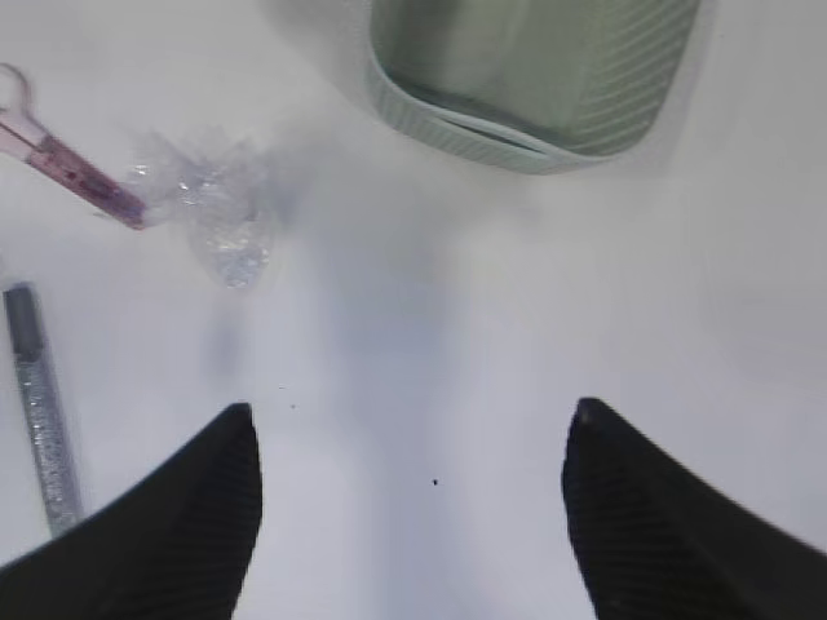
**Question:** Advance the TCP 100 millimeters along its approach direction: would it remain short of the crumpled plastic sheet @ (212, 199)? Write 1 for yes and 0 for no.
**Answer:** 1

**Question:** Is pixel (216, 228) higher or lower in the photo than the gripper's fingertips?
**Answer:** Higher

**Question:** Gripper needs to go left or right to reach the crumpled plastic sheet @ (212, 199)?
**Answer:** Left

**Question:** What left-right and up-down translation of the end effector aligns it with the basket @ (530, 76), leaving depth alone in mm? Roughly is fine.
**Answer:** Right 79 millimeters and up 29 millimeters

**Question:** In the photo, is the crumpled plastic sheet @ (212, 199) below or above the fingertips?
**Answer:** Above

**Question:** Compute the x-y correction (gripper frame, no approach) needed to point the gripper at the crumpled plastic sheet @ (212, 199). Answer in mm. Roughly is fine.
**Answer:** Left 106 millimeters and down 30 millimeters

